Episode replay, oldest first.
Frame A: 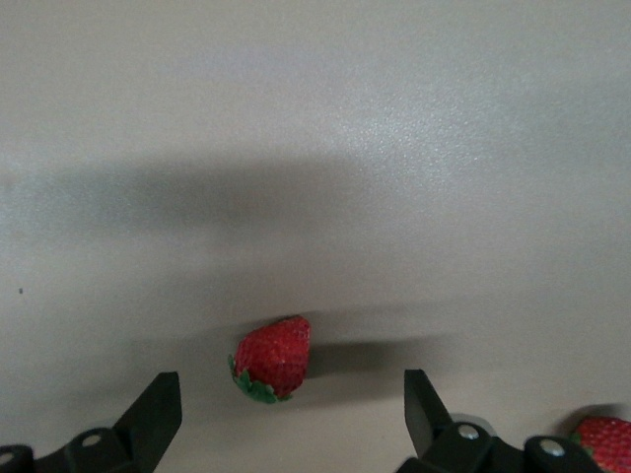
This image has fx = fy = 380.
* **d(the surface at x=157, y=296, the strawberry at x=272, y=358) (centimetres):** 6
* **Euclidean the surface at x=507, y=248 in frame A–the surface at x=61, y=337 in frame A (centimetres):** 20
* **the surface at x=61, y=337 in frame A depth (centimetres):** 17
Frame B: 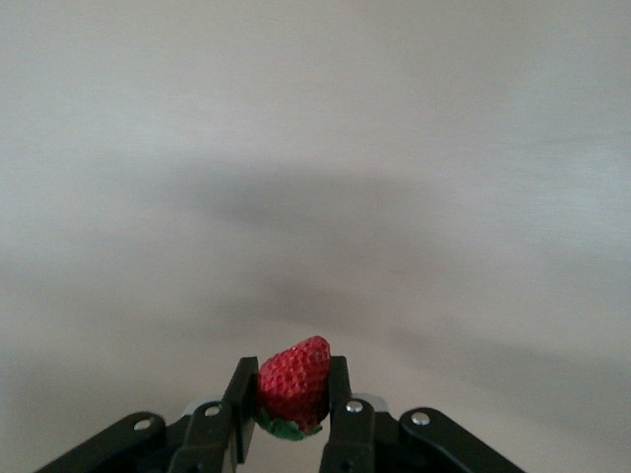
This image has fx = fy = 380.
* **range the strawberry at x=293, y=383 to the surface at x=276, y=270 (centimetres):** 13
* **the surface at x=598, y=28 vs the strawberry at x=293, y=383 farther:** surface at x=598, y=28
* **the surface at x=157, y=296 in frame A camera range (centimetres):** 17
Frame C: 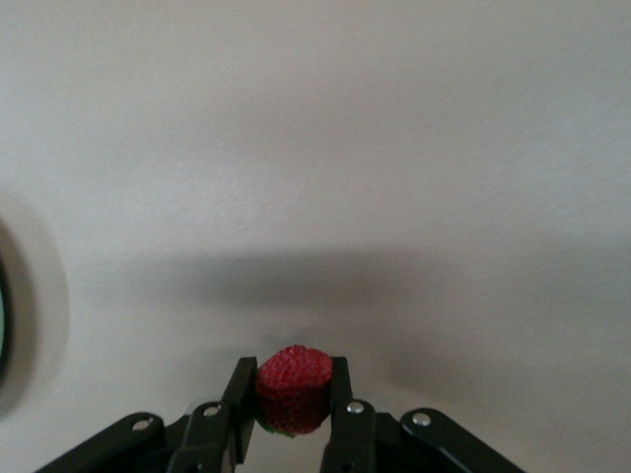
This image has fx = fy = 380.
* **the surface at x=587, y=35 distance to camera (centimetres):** 16
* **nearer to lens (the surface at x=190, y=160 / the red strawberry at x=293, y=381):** red strawberry at x=293, y=381
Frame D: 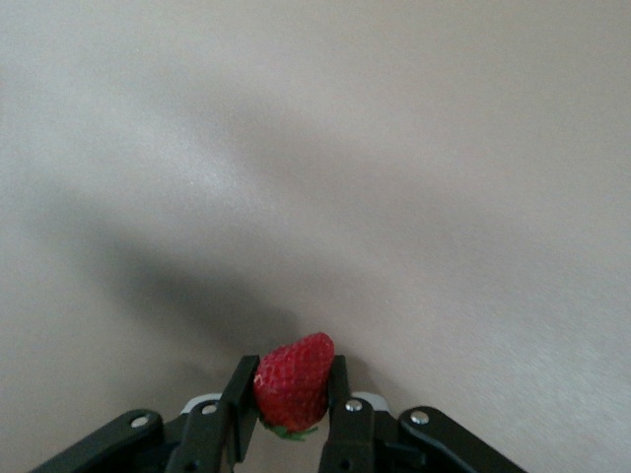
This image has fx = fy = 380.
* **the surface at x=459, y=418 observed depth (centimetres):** 16
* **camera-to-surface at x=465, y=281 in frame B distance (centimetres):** 23
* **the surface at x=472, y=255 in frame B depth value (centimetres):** 22
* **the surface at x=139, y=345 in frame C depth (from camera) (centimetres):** 26
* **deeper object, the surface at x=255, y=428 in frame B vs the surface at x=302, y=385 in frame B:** surface at x=255, y=428 in frame B
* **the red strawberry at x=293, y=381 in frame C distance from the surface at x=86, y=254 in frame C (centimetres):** 21
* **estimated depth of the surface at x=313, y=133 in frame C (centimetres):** 20
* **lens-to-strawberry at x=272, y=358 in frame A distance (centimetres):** 16
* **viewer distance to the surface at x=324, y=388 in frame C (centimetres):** 14
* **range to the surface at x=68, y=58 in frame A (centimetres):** 15
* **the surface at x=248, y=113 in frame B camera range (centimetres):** 25
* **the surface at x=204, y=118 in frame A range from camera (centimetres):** 15
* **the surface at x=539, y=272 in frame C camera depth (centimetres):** 17
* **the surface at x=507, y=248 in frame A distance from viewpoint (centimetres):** 16
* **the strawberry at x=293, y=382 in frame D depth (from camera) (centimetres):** 13
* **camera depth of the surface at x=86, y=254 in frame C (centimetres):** 27
